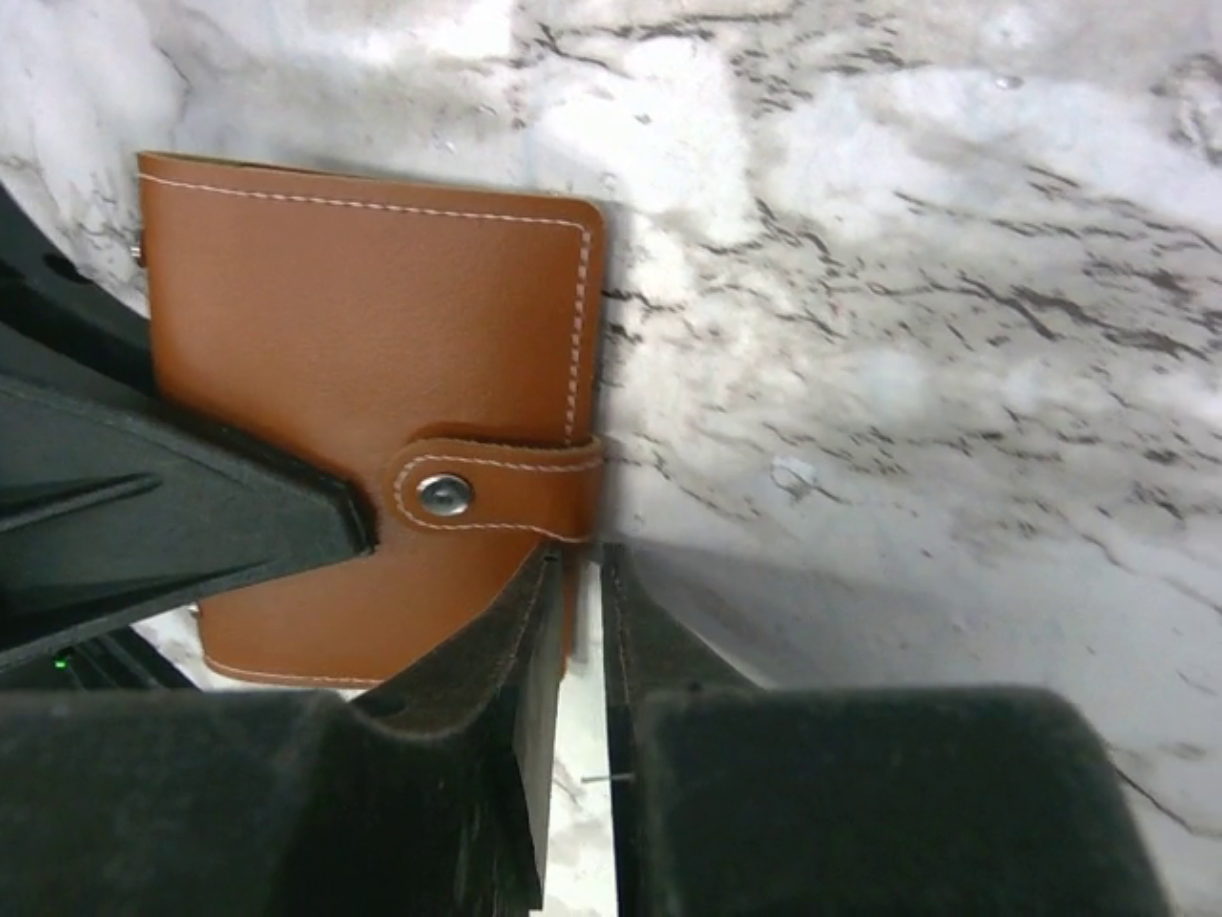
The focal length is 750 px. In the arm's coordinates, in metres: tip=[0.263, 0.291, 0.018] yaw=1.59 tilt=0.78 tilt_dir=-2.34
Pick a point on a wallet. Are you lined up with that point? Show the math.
Wallet: at (392, 329)
Where the gripper would land, going straight down: (598, 555)
Gap right in the image ~ -0.022 m
Gap up in the image ~ 0.047 m
Image right, in the arm's axes = (cos(yaw), sin(yaw)) = (cos(1.59), sin(1.59)) = (-0.019, 1.000)
Image up, in the arm's axes = (-sin(yaw), cos(yaw)) = (-1.000, -0.019)
Move = gap right * image right + gap up * image up = -0.022 * (-0.019, 1.000) + 0.047 * (-1.000, -0.019) = (-0.047, -0.023) m
Target = tip + move = (0.263, 0.291) + (-0.047, -0.023) = (0.216, 0.268) m
Distance to move = sqrt((-0.047)**2 + (-0.023)**2) = 0.052 m
Lined up (within 0.02 m)? 0.052 >= 0.02, so no
